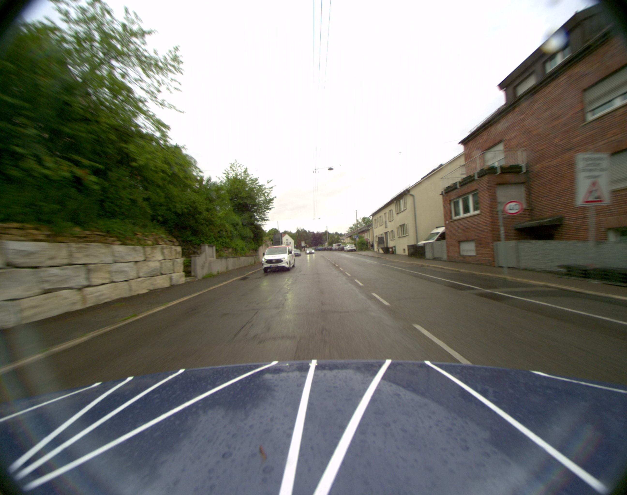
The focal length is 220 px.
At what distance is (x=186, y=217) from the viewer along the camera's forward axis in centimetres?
1533

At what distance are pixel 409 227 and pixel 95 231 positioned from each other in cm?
2252

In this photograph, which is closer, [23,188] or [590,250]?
[23,188]

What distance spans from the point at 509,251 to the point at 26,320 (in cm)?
1673

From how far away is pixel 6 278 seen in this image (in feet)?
16.6

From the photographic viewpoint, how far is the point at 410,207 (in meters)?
21.6

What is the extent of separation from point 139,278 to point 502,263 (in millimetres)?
16219

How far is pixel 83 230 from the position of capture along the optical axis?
760cm

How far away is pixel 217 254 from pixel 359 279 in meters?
10.9

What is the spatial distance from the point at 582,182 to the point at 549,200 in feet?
14.8

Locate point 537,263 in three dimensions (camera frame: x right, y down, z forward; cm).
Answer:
(900, 54, 888)

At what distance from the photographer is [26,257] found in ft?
18.0

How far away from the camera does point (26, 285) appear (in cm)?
540

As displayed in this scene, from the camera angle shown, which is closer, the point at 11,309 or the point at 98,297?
the point at 11,309

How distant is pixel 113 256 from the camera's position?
7.87m

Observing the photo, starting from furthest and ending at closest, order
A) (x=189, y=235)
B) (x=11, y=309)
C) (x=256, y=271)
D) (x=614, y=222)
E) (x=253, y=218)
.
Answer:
1. (x=253, y=218)
2. (x=256, y=271)
3. (x=189, y=235)
4. (x=614, y=222)
5. (x=11, y=309)

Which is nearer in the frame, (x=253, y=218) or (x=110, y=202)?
(x=110, y=202)

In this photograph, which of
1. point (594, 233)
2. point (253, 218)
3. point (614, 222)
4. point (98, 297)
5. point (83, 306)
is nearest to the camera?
point (83, 306)

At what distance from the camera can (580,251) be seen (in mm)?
7466

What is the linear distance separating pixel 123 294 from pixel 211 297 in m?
2.90

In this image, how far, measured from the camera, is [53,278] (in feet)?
19.5

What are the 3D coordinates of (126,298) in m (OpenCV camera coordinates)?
(-6.84, 1.78, 8.02)

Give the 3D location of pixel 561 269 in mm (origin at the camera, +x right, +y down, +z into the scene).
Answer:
(8452, 681, 7538)
